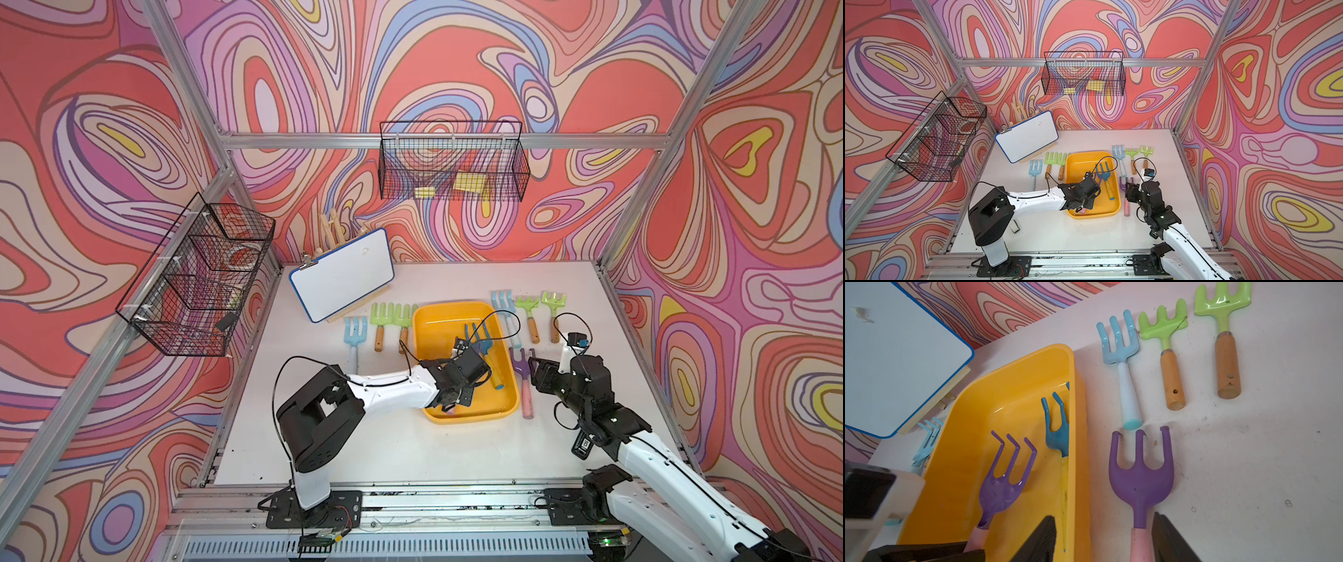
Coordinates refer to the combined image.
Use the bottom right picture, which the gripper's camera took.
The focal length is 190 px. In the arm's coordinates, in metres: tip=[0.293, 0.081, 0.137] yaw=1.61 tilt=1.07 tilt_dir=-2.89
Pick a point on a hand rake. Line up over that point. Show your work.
Hand rake: pixel (1002, 493)
Going straight down, the gripper lands at: (1153, 536)
Offset right in the image ≈ -0.183 m
Offset up in the image ≈ 0.046 m
Image right, in the arm's axes = (cos(yaw), sin(yaw)) = (cos(1.61), sin(1.61)) = (-0.039, 0.999)
Image up, in the arm's axes = (-sin(yaw), cos(yaw)) = (-0.999, -0.039)
Move = offset right × image right + offset up × image up = -0.183 × (-0.039, 0.999) + 0.046 × (-0.999, -0.039) = (-0.039, -0.185) m
Goal = tip + move = (0.293, 0.081) + (-0.039, -0.185) = (0.254, -0.104) m
Length of the move = √((-0.039)² + (-0.185)²) = 0.189 m
Lined up before moving (within 0.02 m)? 0.189 ≥ 0.02, so no
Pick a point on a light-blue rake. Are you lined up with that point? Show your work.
Light-blue rake: pixel (1120, 346)
Going straight down, the gripper lands at: (1153, 536)
Offset right in the image ≈ -0.022 m
Offset up in the image ≈ 0.268 m
Image right, in the arm's axes = (cos(yaw), sin(yaw)) = (cos(1.61), sin(1.61)) = (-0.039, 0.999)
Image up, in the arm's axes = (-sin(yaw), cos(yaw)) = (-0.999, -0.039)
Move = offset right × image right + offset up × image up = -0.022 × (-0.039, 0.999) + 0.268 × (-0.999, -0.039) = (-0.267, -0.032) m
Goal = tip + move = (0.293, 0.081) + (-0.267, -0.032) = (0.026, 0.049) m
Length of the move = √((-0.267)² + (-0.032)²) = 0.269 m
Lined up (within 0.02 m)? 0.269 ≥ 0.02, so no
